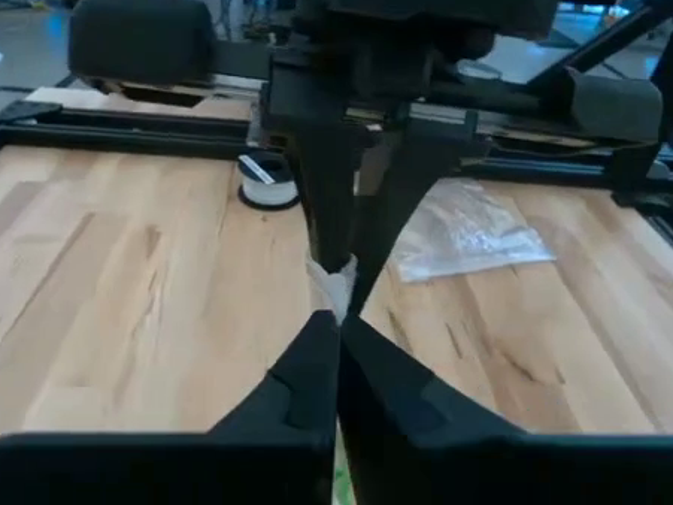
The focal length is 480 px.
The range from the camera to pixel (x=579, y=130) is 161 millimeters.
From the lens, pixel (x=81, y=422) is about 275 millimeters away.
Between pixel (x=47, y=91) and pixel (x=479, y=257), the lens is nearest to pixel (x=479, y=257).
The Euclidean distance from pixel (x=32, y=408) to pixel (x=47, y=91) measures 529 millimeters.
In this photo, of pixel (x=182, y=156) and pixel (x=378, y=359), the one closer to the camera is pixel (x=378, y=359).
